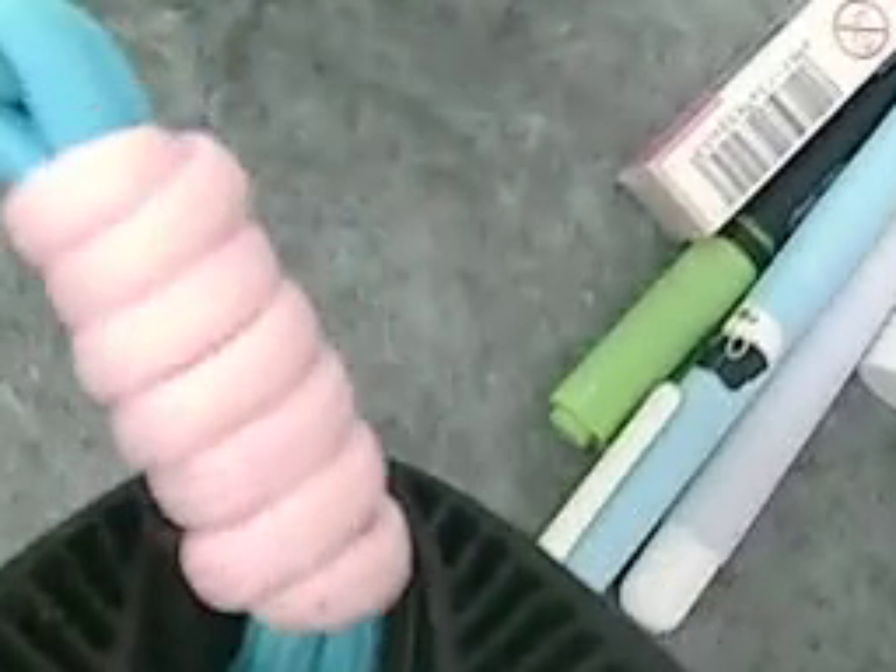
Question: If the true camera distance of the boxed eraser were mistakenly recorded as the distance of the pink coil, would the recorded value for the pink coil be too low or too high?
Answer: too high

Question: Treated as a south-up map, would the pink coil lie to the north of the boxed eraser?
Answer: yes

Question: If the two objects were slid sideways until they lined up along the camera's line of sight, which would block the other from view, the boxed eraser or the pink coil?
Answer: the pink coil

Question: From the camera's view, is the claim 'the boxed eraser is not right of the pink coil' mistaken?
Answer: yes

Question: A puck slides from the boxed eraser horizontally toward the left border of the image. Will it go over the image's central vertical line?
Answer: yes

